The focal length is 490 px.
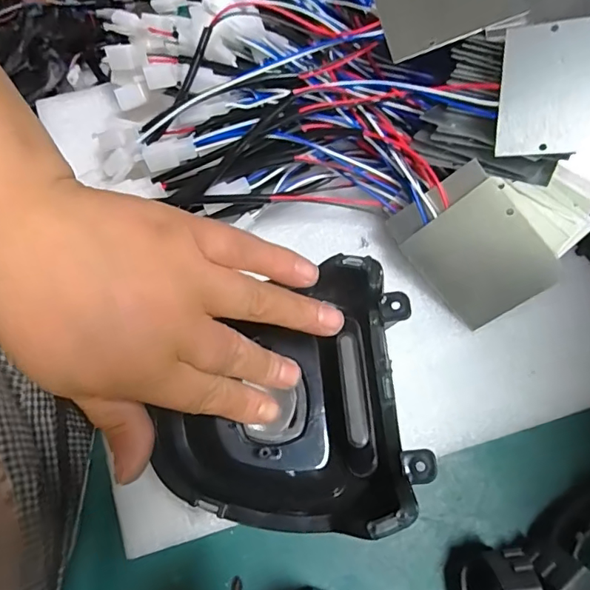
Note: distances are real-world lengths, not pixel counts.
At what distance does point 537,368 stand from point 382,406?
0.354ft

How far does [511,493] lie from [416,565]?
0.226 ft

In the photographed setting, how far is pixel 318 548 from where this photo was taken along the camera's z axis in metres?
0.27

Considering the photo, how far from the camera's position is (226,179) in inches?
11.48

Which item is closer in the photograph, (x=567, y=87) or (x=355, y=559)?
(x=567, y=87)

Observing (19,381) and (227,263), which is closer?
(227,263)

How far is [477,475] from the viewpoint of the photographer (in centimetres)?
28.1

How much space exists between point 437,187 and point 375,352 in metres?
0.10

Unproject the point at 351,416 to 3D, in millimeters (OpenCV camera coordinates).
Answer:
(27, 59, 235)

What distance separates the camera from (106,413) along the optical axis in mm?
210

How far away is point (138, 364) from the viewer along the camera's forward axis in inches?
7.43

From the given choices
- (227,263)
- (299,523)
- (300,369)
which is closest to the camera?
(227,263)

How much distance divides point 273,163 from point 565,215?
16.7 centimetres

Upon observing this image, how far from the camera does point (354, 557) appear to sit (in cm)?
26.4

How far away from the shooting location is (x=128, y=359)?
0.19m

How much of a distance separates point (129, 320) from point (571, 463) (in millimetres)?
257

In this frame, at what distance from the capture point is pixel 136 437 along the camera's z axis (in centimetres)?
21.1

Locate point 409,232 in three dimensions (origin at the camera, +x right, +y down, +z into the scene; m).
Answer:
(0.066, -0.036, 0.287)

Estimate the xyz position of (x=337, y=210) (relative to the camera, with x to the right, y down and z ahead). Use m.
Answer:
(0.027, -0.054, 0.321)

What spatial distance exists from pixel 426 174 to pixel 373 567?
22.0cm

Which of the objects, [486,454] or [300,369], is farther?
[486,454]

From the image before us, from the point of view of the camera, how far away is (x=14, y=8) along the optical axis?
70.9 centimetres

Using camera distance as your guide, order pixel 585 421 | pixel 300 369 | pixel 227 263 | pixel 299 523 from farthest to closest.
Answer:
1. pixel 585 421
2. pixel 300 369
3. pixel 299 523
4. pixel 227 263
